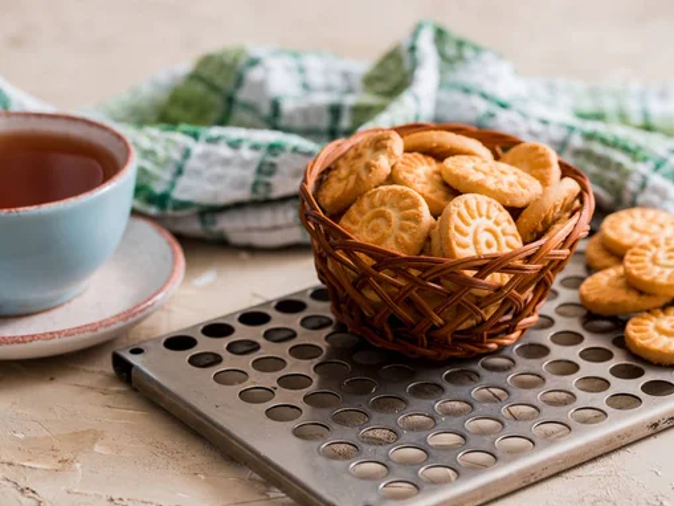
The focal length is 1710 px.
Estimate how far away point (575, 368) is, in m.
0.839
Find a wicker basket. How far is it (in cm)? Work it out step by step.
Location: (436, 282)
Opposite edges: (317, 264), (552, 280)
Size in pixels = sqrt((552 - 317)^2 + (280 - 264)^2) = 236 px
Actual size: about 11.1 cm
Depth = focal length * actual size / size in pixels = 1710 * 11.1 / 236 = 80.4 cm
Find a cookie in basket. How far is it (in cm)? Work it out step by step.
Location: (490, 180)
Opposite edges: (441, 166), (540, 194)
Size in pixels = sqrt((540 - 441)^2 + (194 - 166)^2) = 103 px
Actual size: about 5.0 cm
Depth = focal length * actual size / size in pixels = 1710 * 5.0 / 103 = 83.0 cm
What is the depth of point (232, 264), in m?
0.971
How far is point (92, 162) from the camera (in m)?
0.884
